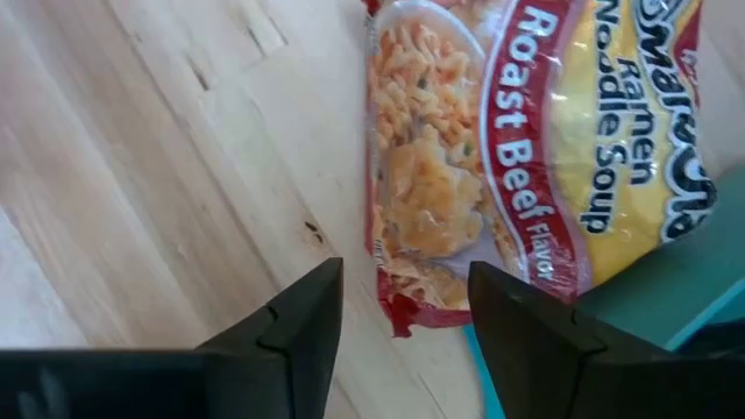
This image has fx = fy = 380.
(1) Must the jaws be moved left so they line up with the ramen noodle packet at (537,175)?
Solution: no
